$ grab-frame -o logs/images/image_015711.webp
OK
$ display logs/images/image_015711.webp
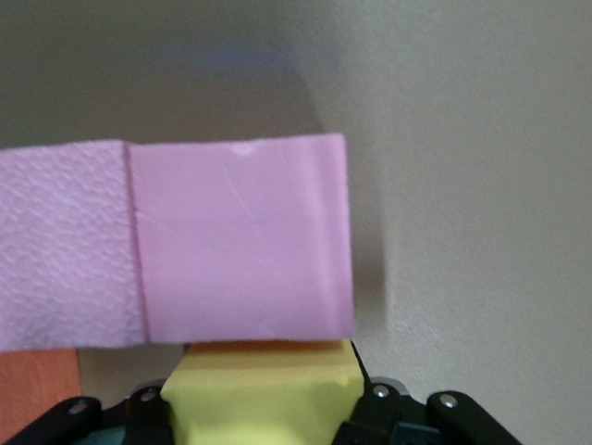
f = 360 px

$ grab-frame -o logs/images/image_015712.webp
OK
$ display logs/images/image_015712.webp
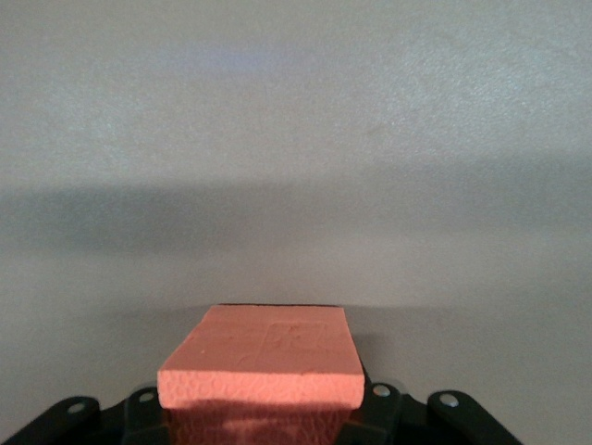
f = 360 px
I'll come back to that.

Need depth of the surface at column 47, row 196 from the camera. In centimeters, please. 15.9 cm
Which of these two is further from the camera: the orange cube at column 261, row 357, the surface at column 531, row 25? The surface at column 531, row 25
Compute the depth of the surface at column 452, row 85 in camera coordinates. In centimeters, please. 14.6 cm
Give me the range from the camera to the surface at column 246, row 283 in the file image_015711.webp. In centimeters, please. 10.4 cm
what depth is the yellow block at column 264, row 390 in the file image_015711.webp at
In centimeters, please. 10.6 cm
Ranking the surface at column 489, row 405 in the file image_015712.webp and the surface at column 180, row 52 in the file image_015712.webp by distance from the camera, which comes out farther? The surface at column 489, row 405 in the file image_015712.webp
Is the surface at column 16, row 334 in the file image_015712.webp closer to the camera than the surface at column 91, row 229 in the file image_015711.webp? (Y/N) N
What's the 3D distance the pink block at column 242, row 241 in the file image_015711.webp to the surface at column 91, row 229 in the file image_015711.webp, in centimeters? 4.3 cm
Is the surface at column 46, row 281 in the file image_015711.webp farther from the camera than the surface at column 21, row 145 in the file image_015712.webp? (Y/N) N
